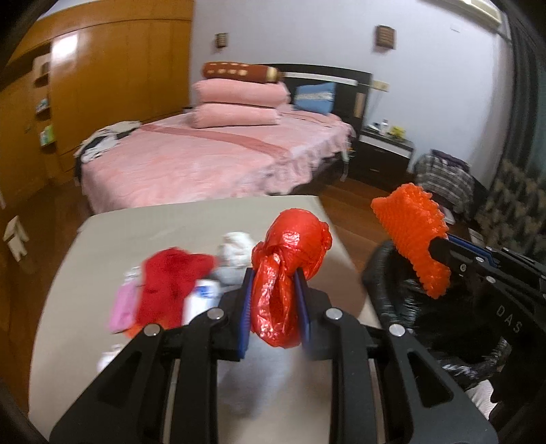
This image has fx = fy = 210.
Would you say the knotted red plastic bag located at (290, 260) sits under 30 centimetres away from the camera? yes
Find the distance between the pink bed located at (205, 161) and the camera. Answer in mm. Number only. 789
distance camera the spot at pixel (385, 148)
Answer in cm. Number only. 151.4
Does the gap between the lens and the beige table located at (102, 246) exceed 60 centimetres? no
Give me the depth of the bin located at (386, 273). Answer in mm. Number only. 316
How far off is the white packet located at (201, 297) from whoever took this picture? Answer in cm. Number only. 20.8
